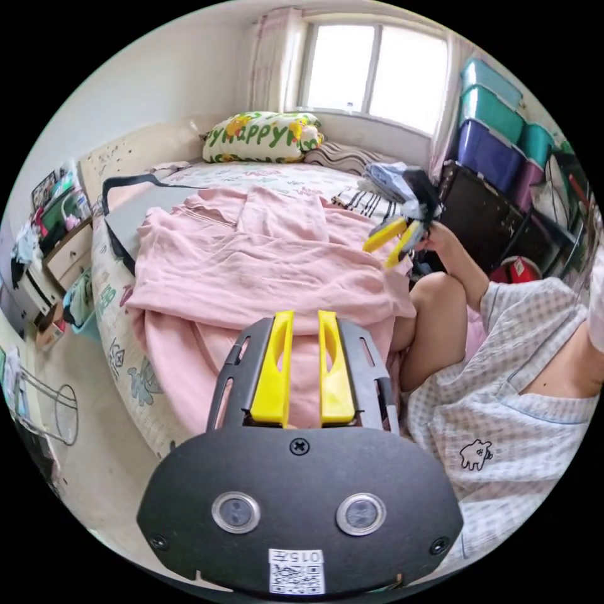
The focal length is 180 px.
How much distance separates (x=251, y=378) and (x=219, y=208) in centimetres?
54.6

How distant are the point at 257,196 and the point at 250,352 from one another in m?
0.563

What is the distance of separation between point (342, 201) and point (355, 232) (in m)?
0.230

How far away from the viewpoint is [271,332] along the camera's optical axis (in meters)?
0.099

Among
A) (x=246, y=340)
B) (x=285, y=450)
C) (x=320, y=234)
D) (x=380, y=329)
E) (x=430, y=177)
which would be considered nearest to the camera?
(x=285, y=450)

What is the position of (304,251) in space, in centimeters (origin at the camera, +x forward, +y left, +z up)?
(31.4, 0.0, 10.1)

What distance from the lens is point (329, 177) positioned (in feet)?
2.903

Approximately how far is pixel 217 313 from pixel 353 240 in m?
0.323

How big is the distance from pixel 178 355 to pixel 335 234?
36.9cm

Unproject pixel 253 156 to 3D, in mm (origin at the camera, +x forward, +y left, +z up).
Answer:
(1110, 423, 1254)

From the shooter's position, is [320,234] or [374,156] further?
[374,156]

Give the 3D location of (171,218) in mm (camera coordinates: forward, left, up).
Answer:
(370, 371, 247)

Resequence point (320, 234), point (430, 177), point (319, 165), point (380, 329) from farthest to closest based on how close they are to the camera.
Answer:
point (319, 165)
point (430, 177)
point (320, 234)
point (380, 329)

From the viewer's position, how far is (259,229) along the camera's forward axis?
1.199 ft

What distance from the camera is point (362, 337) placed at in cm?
9.5

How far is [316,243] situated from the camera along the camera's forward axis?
32.3cm

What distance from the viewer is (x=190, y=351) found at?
0.183m

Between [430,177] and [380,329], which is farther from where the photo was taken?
[430,177]

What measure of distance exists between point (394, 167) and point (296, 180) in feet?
1.718

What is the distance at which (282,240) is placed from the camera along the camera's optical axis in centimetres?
32.7

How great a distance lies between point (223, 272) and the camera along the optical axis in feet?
0.885

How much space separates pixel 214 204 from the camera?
0.458 meters

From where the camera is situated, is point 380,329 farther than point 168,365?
Yes
